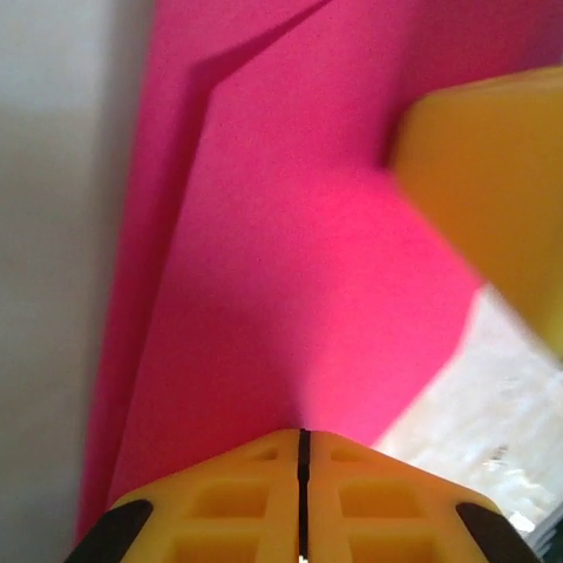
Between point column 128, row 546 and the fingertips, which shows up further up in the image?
The fingertips.
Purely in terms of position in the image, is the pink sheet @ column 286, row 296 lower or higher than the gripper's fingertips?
Higher.
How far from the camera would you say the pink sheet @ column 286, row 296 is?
Approx. 78 mm.
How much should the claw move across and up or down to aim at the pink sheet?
Left: 3 mm and up: 36 mm.
